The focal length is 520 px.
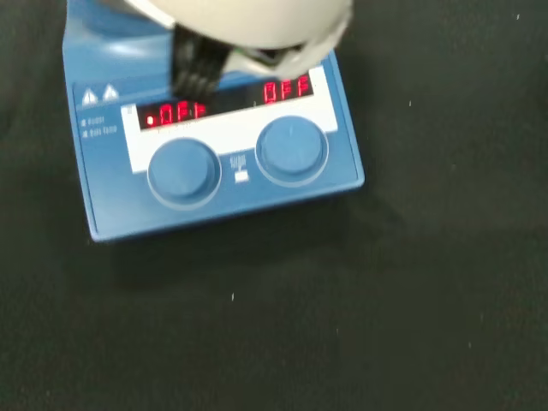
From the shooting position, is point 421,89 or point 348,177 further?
point 421,89

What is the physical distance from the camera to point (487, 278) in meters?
0.299

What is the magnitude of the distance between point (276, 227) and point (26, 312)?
0.153 m

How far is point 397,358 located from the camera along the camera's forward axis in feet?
0.926

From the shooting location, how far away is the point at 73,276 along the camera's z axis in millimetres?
314

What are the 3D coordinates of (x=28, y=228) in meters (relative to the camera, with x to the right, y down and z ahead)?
(-0.155, 0.014, 0.330)

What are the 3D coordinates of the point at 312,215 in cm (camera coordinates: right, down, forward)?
(2.2, 0.6, 32.2)

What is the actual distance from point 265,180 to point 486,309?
142 millimetres

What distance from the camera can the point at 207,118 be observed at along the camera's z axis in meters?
0.310

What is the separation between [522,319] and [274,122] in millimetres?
176

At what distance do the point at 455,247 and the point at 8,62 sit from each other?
1.130 ft

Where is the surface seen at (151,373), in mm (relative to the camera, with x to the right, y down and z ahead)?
(-68, 91, 287)

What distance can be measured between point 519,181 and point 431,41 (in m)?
0.123

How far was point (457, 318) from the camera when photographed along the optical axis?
0.290 meters

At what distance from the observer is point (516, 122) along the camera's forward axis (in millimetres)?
344

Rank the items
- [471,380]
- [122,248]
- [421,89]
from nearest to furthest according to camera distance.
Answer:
1. [471,380]
2. [122,248]
3. [421,89]

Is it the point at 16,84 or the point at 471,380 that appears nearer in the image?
the point at 471,380

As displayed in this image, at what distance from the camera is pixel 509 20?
385 millimetres

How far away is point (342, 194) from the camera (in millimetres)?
327

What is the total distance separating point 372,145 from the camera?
34.1 centimetres

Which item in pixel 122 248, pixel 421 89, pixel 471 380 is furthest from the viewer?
pixel 421 89

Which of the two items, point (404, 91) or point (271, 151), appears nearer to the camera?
point (271, 151)

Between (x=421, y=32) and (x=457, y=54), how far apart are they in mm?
32
